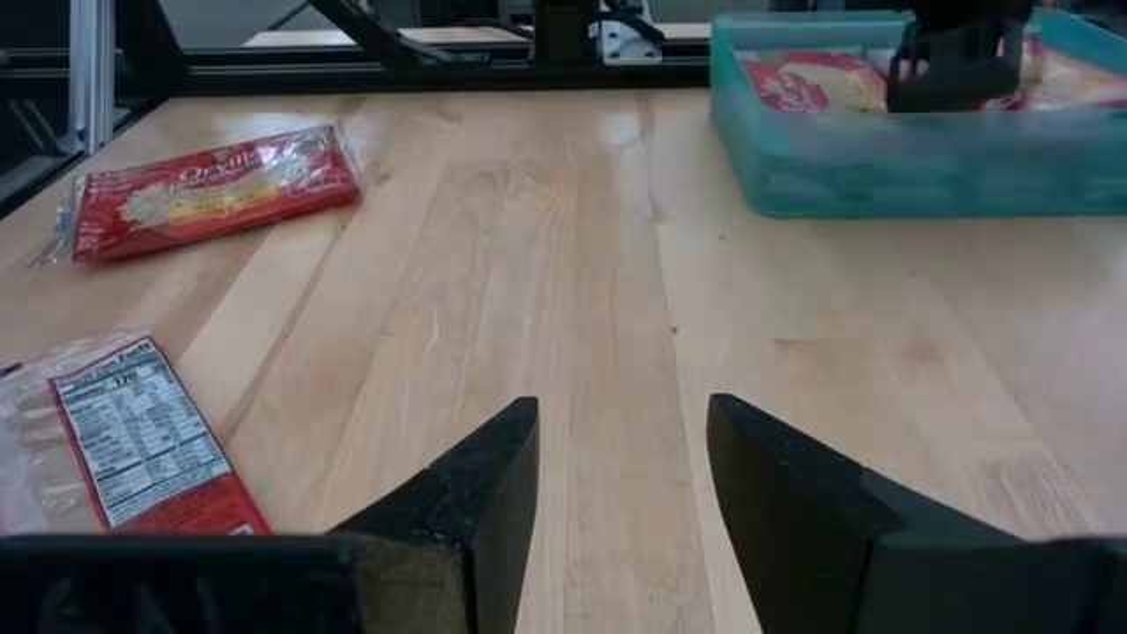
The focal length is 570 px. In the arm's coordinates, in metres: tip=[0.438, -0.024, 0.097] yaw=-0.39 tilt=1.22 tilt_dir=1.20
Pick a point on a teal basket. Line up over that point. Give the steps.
Teal basket: pixel (953, 164)
Spot straight below the gripper: (613, 630)
Offset right in the image ≈ 0.195 m
Offset up in the image ≈ 0.217 m
Image right, in the arm's axes = (cos(yaw), sin(yaw)) = (cos(-0.39), sin(-0.39)) = (0.925, -0.380)
Image up, in the arm's axes = (-sin(yaw), cos(yaw)) = (0.380, 0.925)
Move = offset right × image right + offset up × image up = 0.195 × (0.925, -0.380) + 0.217 × (0.380, 0.925) = (0.263, 0.127) m
Target = tip + move = (0.438, -0.024) + (0.263, 0.127) = (0.701, 0.103) m
Distance to move = √(0.263² + 0.127²) = 0.292 m
Lined up to begin with (within 0.02 m)? 0.292 ≥ 0.02, so no
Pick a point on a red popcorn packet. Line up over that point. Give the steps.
Red popcorn packet: pixel (138, 210)
Spot straight below the gripper: (613, 630)
Offset right in the image ≈ -0.275 m
Offset up in the image ≈ 0.230 m
Image right, in the arm's axes = (cos(yaw), sin(yaw)) = (cos(-0.39), sin(-0.39)) = (0.925, -0.380)
Image up, in the arm's axes = (-sin(yaw), cos(yaw)) = (0.380, 0.925)
Move = offset right × image right + offset up × image up = -0.275 × (0.925, -0.380) + 0.230 × (0.380, 0.925) = (-0.167, 0.317) m
Target = tip + move = (0.438, -0.024) + (-0.167, 0.317) = (0.271, 0.293) m
Distance to move = √((-0.167)² + 0.317²) = 0.358 m
Lined up to begin with (within 0.02 m)? 0.358 ≥ 0.02, so no
